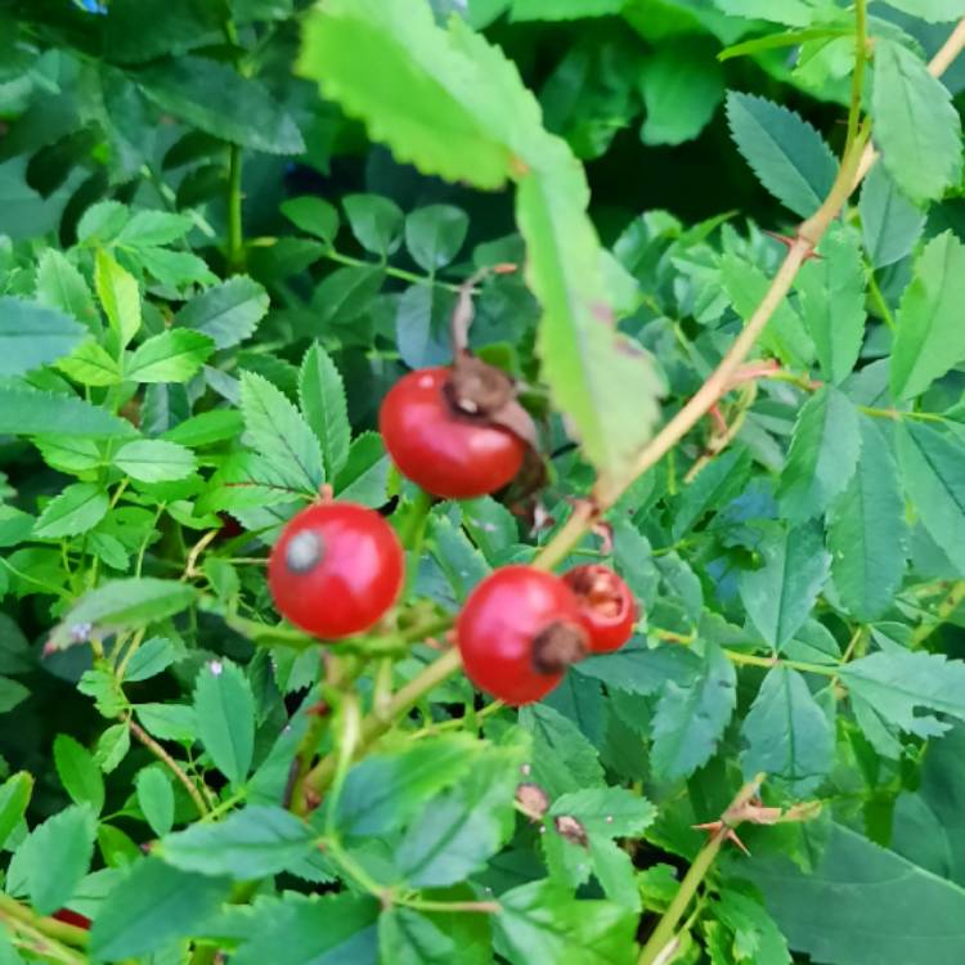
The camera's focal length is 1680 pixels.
What's the z-distance of the small green leaflet at (583, 323) from the camera in cm? Return JSON. -> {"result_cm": 13.3}
How far does the small green leaflet at (583, 323) extend at its longest in cm? Return JSON. -> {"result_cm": 2.8}
How far does the red rose hip at (445, 439) extend at its longest in cm? Return JSON. -> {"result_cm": 1.4}
Compute the depth of the red rose hip at (445, 439) in camera coordinates. Report lengths in cm. Return JSON. -> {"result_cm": 15.2}
